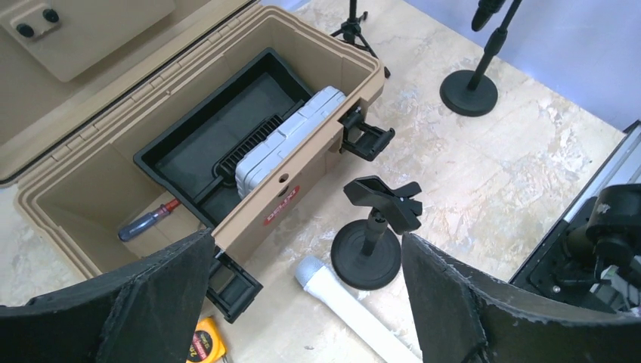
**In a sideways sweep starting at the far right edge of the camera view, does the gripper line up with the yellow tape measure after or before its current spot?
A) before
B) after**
B)

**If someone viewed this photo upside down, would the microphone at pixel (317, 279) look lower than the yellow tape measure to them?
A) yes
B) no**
A)

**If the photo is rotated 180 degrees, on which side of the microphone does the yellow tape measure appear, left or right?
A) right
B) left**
A)

